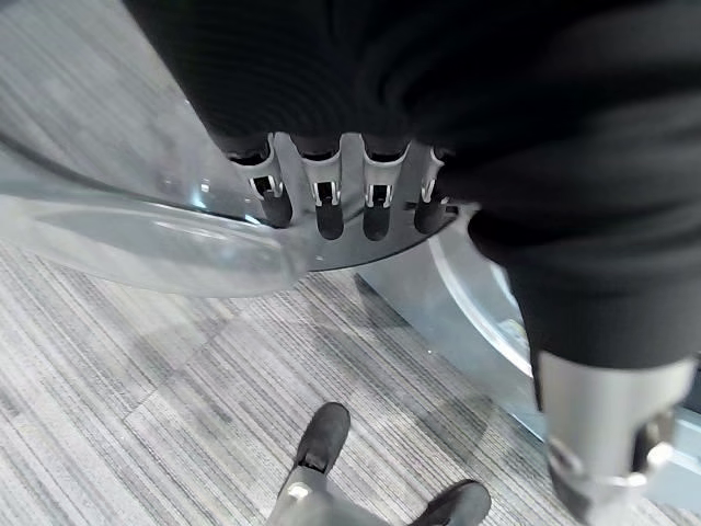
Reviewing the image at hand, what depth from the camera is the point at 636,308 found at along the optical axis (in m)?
0.06

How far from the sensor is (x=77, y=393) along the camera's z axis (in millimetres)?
587

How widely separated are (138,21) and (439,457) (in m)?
0.63

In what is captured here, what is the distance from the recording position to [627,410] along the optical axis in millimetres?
72

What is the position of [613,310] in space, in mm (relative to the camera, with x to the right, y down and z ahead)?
(47, 5, 63)

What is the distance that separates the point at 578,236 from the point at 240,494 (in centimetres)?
64.9

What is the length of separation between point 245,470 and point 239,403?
0.11 metres

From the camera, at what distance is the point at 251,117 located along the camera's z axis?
0.08m

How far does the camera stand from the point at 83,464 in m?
0.56

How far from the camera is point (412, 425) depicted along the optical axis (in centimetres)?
58.3

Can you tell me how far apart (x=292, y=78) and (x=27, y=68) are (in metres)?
0.28

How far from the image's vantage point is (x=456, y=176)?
0.07 meters

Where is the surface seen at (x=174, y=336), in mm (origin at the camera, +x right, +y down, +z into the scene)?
(-334, 98, 624)

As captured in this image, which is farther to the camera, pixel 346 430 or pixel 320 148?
pixel 346 430

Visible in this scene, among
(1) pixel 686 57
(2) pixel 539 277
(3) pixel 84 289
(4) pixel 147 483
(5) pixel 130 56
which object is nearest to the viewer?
(1) pixel 686 57

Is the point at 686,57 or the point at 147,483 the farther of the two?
the point at 147,483

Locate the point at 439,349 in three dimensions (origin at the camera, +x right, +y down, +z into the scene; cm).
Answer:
(13.7, 11.1, 57.8)

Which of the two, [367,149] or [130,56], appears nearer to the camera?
[367,149]

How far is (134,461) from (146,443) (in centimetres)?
3.2

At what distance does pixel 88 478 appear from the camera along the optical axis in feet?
1.81

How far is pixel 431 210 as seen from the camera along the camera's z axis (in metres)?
0.15

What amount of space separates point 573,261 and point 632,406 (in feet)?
0.12

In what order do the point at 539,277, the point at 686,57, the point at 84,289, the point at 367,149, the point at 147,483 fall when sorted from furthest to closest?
the point at 84,289 > the point at 147,483 > the point at 367,149 > the point at 539,277 > the point at 686,57
